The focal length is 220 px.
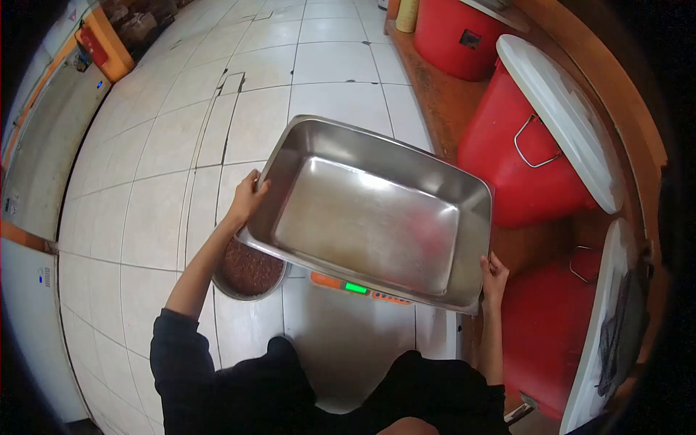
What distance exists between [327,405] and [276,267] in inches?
17.10

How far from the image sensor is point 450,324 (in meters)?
0.59

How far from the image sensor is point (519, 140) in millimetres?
293

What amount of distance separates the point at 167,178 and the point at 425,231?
3.188 ft

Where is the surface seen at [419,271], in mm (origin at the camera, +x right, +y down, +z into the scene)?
(220, 144, 537)

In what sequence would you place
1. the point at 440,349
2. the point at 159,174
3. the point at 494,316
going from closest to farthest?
the point at 494,316 < the point at 440,349 < the point at 159,174

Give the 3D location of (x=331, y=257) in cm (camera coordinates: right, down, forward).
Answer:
(-1.0, 10.2, 54.8)

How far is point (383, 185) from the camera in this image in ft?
1.99

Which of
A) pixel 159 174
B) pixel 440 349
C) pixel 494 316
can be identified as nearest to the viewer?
pixel 494 316

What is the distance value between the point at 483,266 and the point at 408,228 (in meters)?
0.24

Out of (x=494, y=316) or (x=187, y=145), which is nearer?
(x=494, y=316)

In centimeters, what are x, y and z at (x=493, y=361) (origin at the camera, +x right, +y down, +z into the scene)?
(31.0, 28.5, 28.2)

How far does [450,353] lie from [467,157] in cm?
62.9

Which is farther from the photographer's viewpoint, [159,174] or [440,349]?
[159,174]

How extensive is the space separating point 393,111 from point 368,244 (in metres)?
0.58

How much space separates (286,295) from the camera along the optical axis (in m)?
0.62

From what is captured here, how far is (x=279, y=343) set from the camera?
54.5 centimetres

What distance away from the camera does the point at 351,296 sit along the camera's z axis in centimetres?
58.8

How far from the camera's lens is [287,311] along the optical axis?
0.61m

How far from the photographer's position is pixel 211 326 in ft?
1.91

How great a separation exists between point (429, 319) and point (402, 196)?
0.40 meters

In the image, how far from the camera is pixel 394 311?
23.50 inches

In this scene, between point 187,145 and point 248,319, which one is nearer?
point 248,319
